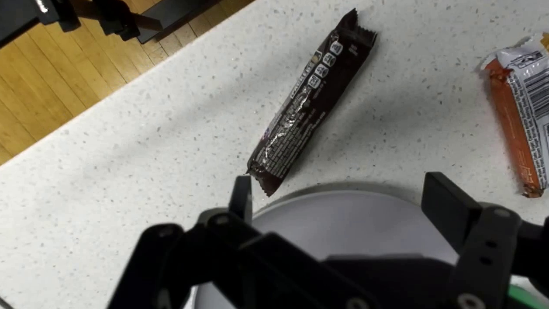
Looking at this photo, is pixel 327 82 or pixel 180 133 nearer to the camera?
pixel 327 82

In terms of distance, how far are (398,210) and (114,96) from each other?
245 millimetres

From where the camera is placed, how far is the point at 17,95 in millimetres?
1113

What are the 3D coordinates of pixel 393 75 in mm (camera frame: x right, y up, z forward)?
(89, 60, 238)

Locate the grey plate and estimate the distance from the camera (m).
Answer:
(353,220), 0.270 m

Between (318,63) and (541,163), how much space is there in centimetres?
18.2

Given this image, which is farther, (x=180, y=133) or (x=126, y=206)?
(x=126, y=206)

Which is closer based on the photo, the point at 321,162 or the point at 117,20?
the point at 321,162

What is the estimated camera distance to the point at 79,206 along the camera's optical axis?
27.4cm

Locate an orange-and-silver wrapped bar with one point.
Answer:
(519, 123)

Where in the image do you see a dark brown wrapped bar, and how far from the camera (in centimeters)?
[312, 102], 21.7 centimeters

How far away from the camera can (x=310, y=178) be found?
26.6 centimetres

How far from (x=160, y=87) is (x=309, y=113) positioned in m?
0.11

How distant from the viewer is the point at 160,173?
0.867ft

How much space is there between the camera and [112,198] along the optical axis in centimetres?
27.2

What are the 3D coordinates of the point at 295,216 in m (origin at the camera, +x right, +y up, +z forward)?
(0.018, -0.053, 0.272)

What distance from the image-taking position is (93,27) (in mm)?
1038

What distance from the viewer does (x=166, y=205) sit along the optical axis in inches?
10.79

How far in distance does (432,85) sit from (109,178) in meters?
0.27

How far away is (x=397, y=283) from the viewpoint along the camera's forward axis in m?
0.08
